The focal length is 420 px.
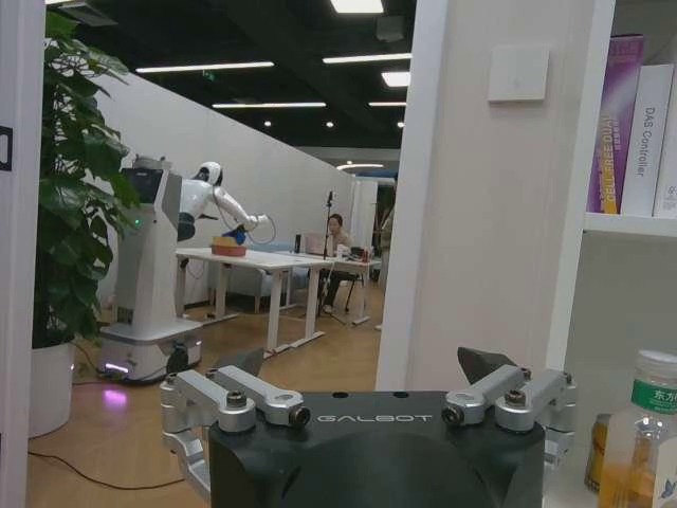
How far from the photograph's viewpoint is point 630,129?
45.4 cm

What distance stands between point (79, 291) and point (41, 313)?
0.201 meters

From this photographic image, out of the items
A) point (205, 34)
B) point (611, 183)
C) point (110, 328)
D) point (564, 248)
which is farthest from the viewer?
point (205, 34)

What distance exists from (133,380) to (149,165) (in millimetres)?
1249

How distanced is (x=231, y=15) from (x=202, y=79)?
7.830ft

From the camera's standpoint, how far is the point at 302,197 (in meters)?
6.290

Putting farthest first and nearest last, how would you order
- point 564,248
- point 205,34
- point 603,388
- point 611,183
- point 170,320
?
point 205,34
point 170,320
point 603,388
point 611,183
point 564,248

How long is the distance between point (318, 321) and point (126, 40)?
563.5 cm

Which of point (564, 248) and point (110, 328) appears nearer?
point (564, 248)

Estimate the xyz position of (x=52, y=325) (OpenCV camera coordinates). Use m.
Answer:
(-1.306, 0.303, 1.871)

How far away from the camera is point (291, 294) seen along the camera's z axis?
5239mm

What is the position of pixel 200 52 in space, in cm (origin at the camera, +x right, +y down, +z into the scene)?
(-225.8, -334.4, 668.8)

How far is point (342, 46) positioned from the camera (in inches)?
237.14

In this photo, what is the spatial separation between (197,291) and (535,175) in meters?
4.127

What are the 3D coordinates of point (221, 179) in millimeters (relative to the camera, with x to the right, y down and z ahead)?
(-861, -578, 3022)

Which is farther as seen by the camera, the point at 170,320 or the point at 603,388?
the point at 170,320

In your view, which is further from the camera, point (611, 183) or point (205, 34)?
point (205, 34)

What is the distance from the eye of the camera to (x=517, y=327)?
676 mm

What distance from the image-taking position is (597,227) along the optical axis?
424 mm

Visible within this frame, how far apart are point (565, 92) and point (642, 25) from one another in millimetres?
120

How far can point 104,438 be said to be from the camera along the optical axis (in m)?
1.841

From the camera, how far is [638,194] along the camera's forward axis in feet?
1.485

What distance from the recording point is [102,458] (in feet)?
5.551
